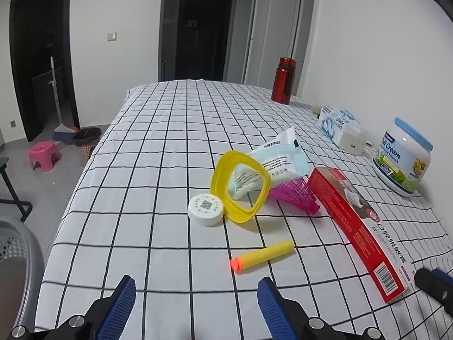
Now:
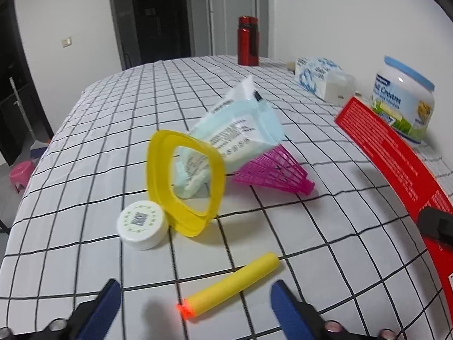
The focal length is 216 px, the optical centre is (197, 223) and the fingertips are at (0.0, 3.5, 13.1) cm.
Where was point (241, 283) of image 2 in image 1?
[269, 255]
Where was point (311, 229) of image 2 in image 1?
[314, 234]
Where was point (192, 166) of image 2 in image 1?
[243, 179]
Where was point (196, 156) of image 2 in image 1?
[249, 173]
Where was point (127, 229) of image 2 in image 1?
[197, 210]
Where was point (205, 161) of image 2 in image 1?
[255, 177]
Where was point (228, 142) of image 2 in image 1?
[273, 168]
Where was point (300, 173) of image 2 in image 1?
[311, 199]
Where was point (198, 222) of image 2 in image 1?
[243, 215]
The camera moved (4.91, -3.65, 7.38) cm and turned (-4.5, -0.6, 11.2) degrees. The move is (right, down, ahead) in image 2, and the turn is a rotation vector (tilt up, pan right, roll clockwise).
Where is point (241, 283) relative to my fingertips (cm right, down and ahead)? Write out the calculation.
Same point in image 1: (269, 255)
Lens distortion: small
With the camera's turn undone = (269, 255) rotated by (4.5, 0.6, -11.2) degrees = (274, 223)
Shift in y = 223 - 283 = -60 px
Pixels from centre = 223 - 223 = 0 px
Depth = (focal length * move down - pixels from centre * move ahead) / shift = (216 * (-3.65) - 0 * 7.38) / (-60) = (-788.4 - 0) / (-60) = -788.4 / (-60) = 13.1 cm
Right of the camera: about 2.8 cm
Down from the camera: about 3.8 cm
From the fingertips = (right, down, depth) - fingertips = (2.8, 3.8, 13.1) - (0.0, 3.5, 13.1) = (2.8, 0.3, 0.0) cm
Between the fingers? maybe
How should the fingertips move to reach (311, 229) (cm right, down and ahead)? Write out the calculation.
Same point in image 1: (314, 234)
Lens distortion: noticeable, but triangulation still works here
With the camera's turn undone = (314, 234) rotated by (4.5, 0.6, -11.2) degrees = (316, 194)
Shift in y = 194 - 229 = -35 px
Pixels from centre = 194 - 223 = -29 px
Depth = (focal length * move down - pixels from centre * move ahead) / shift = (216 * (-3.65) - (-29) * 7.38) / (-35) = (-788.4 - (-214.02)) / (-35) = -574.38 / (-35) = 16.4 cm
Right of the camera: about 9.6 cm
Down from the camera: about 0.5 cm
From the fingertips = (right, down, depth) - fingertips = (9.6, 0.5, 16.4) - (0.0, 3.5, 13.1) = (9.6, -3.0, 3.3) cm
Between the fingers? no
